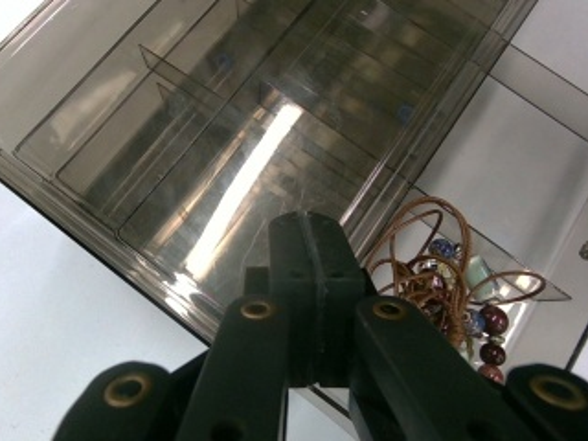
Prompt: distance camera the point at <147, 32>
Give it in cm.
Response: ~23.3 cm

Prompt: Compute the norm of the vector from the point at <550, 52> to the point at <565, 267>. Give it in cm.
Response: ~13.8 cm

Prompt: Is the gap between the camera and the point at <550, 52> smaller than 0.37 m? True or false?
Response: true

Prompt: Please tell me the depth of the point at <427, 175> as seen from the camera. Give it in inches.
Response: ~9.4 in

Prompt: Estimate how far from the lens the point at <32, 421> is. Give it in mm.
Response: ~187 mm

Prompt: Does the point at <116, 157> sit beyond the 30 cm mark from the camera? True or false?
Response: false

